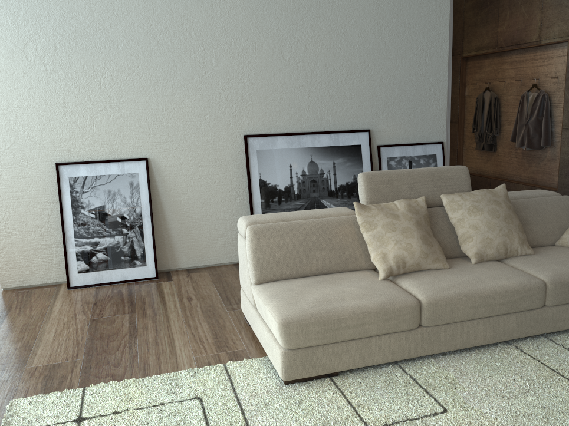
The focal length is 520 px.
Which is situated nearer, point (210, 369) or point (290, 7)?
point (210, 369)

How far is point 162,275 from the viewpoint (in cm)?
443

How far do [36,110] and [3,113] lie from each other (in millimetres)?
230

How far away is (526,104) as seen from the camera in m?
6.42

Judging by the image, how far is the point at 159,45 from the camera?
164 inches

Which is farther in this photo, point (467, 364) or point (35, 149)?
point (35, 149)

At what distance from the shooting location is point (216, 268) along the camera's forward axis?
15.0 ft

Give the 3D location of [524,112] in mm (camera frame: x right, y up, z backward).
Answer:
(2981, 1252, -6467)

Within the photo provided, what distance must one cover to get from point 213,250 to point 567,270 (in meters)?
2.77

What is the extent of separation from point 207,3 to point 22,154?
1.87 meters

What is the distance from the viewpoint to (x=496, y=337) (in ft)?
9.45

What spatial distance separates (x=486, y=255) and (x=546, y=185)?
3.76 metres

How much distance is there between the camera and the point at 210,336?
321cm

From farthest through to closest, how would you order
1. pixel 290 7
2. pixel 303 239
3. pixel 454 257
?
pixel 290 7 > pixel 454 257 > pixel 303 239

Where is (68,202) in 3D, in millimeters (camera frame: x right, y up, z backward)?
(-1700, 84, -4136)

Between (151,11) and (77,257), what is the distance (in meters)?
2.03

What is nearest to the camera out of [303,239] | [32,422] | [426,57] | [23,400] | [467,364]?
[32,422]

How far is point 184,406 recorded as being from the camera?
2.43 metres

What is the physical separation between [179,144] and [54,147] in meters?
0.96

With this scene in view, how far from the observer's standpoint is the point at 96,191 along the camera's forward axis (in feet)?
13.7

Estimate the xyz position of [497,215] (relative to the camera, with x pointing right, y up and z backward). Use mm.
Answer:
(1335, -15, -3267)

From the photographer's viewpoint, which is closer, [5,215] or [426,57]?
[5,215]

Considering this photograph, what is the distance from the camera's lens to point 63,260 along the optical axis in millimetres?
4272
